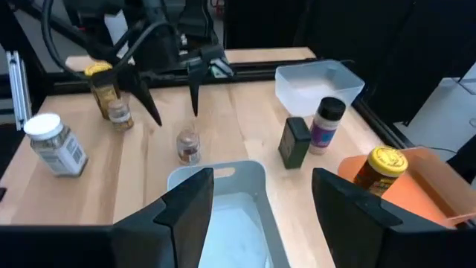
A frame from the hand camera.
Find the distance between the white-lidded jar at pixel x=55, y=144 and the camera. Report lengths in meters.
0.353 m
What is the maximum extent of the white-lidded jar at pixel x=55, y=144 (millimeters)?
111 mm
